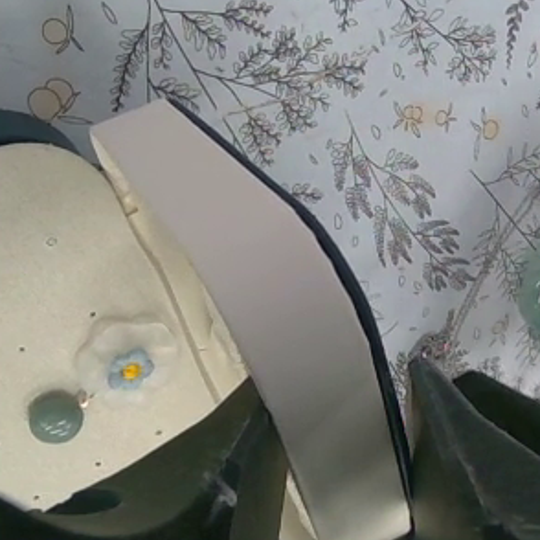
Which way does the grey-blue bead seen at 54,412 need to move, left or right, to be horizontally centred in the photo?
right
Check this for me: is the grey-blue bead seen at 54,412 wider than 3 cm? Answer yes or no.
no
